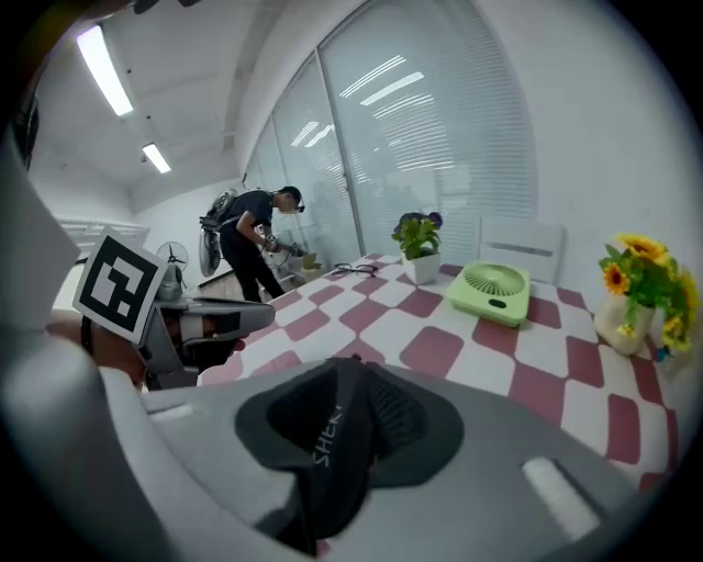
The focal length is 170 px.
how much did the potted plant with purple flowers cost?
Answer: Can't tell its price from the photo.
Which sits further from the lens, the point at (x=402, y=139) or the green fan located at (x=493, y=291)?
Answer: The more distant is the point at (x=402, y=139).
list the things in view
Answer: A checkered tablecloth, a green fan, a pair of glasses, potted flowers, sunflowers in a vase, a white chair, a person with a backpack, a standing fan, ceiling lights and a black and white marker tag.
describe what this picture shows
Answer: A fisheye gripper view of a table with a red and white checkered cloth holding plants, glasses and a green fan, with a person bending over in the background beside a glass partition.
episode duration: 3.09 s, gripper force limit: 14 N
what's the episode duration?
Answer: 3.09 s
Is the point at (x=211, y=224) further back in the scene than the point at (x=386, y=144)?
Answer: yes
